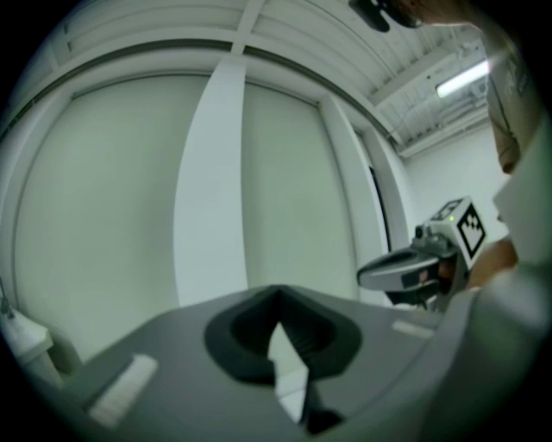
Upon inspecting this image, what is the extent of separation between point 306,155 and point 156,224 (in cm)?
90.7

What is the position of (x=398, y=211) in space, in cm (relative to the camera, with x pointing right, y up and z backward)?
(138.5, 10.5, -116.6)

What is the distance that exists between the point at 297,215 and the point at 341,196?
432 mm

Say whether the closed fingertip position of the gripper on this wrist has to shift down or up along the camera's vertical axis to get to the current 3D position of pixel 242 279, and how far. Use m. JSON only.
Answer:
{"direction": "down", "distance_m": 0.121}

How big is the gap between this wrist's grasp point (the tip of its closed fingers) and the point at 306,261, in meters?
0.58

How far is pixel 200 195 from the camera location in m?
0.36

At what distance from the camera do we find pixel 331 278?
2.289 feet

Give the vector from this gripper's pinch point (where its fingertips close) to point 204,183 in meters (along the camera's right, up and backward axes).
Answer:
(-0.233, 0.172, -0.259)

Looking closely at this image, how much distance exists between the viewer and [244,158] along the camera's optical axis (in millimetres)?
621

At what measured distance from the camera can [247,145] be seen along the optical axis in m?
0.64

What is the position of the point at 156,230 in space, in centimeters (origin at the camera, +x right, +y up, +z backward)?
(-45.4, -3.4, -38.7)

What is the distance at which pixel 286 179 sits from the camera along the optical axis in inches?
27.64

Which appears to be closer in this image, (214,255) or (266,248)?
(214,255)

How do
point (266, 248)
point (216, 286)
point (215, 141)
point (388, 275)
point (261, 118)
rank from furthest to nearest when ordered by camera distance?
point (261, 118) → point (266, 248) → point (215, 141) → point (216, 286) → point (388, 275)

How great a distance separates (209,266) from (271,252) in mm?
301

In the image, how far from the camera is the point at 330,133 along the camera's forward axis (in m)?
0.98

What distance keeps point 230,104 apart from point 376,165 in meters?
1.74

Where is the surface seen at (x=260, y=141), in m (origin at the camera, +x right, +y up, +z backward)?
(-0.093, 0.467, -0.685)

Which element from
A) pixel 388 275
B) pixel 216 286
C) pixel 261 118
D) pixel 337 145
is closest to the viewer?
pixel 388 275

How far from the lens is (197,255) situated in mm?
324

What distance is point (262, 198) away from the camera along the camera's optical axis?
2.033ft

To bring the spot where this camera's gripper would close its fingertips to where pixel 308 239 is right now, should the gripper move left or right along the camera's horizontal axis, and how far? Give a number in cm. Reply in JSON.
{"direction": "right", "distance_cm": 16.1}

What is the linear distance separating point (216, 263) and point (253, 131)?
735mm

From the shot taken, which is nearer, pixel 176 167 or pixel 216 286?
pixel 216 286

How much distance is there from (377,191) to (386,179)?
0.595ft

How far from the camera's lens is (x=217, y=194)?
381 millimetres

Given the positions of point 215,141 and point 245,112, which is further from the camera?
point 245,112
